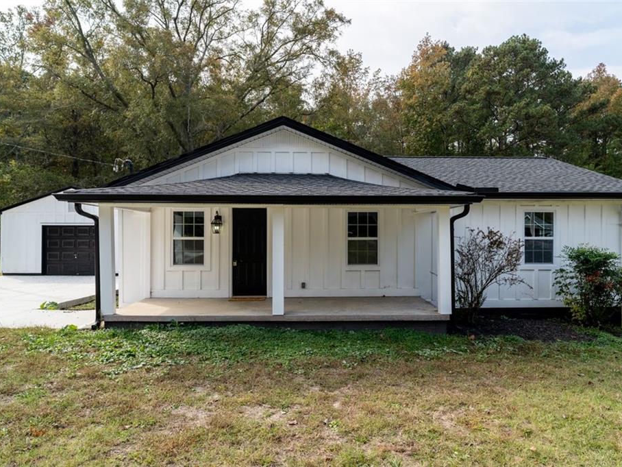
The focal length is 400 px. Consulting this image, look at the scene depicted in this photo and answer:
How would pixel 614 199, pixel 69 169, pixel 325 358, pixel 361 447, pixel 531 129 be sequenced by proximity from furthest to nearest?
pixel 69 169
pixel 531 129
pixel 614 199
pixel 325 358
pixel 361 447

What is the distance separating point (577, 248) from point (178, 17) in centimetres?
2180

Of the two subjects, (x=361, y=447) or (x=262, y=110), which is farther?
(x=262, y=110)

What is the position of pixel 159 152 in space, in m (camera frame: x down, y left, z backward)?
(-4.00, 7.48, -20.05)

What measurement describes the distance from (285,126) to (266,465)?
6.43m

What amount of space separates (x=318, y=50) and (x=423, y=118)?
7.43 meters

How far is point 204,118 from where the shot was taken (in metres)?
19.5

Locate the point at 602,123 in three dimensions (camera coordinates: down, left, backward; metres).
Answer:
(-6.49, -17.16, -22.92)

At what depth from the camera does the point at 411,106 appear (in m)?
24.7

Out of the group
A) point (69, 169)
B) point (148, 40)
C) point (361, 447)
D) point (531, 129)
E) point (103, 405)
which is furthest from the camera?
point (69, 169)

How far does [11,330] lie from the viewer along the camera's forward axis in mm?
7097

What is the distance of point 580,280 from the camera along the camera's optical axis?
7487 millimetres

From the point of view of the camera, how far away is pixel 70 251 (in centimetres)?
1599

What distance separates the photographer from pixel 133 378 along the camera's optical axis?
4895 millimetres

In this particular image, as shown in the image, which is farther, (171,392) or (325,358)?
(325,358)

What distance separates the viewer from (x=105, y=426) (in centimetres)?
369

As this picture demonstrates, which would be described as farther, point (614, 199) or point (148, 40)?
point (148, 40)

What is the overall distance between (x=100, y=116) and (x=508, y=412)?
2172cm

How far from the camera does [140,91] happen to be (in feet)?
61.8

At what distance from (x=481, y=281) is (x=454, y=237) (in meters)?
1.01

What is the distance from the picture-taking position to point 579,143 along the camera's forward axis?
2290 cm

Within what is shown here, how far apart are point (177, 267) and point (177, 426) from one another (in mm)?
5410

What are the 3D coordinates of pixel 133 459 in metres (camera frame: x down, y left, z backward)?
(1.76, 1.38, -3.17)
